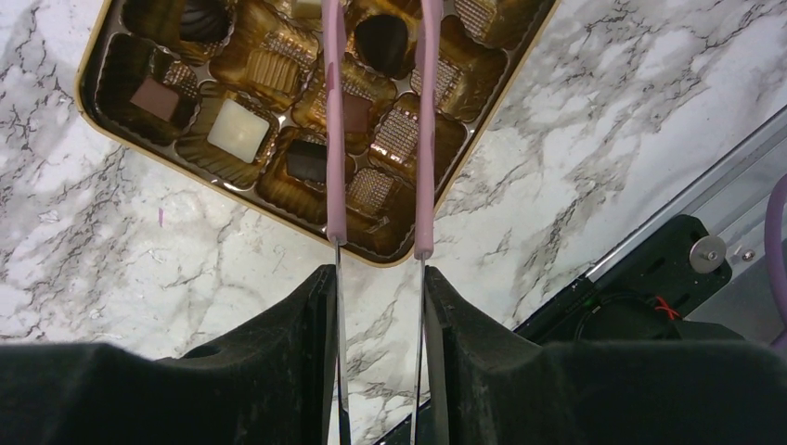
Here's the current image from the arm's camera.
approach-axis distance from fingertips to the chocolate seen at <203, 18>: 13.3 centimeters
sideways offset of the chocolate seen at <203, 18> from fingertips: 9.4 centimeters to the left
